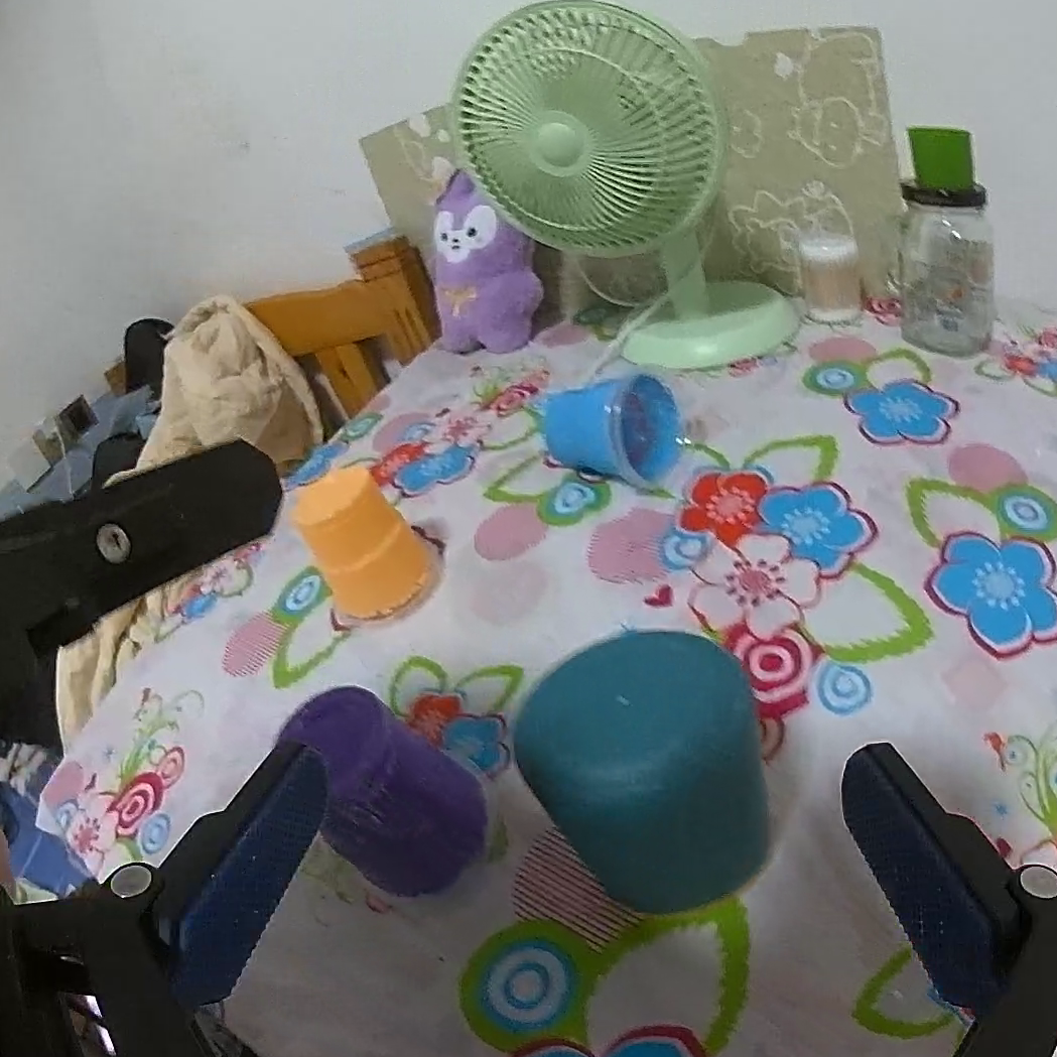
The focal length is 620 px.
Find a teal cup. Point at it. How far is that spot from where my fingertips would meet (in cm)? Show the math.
Where the fingertips would meet: at (589, 741), depth ~ 12.9 cm
Teal cup: at (645, 776), depth ~ 14.0 cm
Forward = object depth - fingertip depth = 14.0 - 12.9 = 1.1 cm
Right of the fingertips ~ 1.3 cm
Down from the fingertips ~ 1.2 cm
Straight-line distance = sqrt(forward**2 + right**2 + down**2) = sqrt(1.1**2 + 1.3**2 + 1.2**2) = 2.1 cm
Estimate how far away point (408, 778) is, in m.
0.207
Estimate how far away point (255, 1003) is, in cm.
20.5
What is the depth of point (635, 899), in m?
0.192
